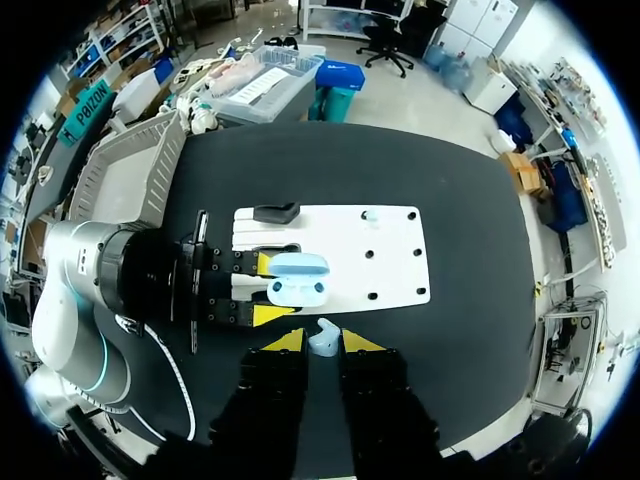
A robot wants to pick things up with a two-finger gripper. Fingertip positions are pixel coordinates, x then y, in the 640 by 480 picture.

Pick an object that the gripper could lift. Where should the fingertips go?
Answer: [[356, 209], [379, 227]]

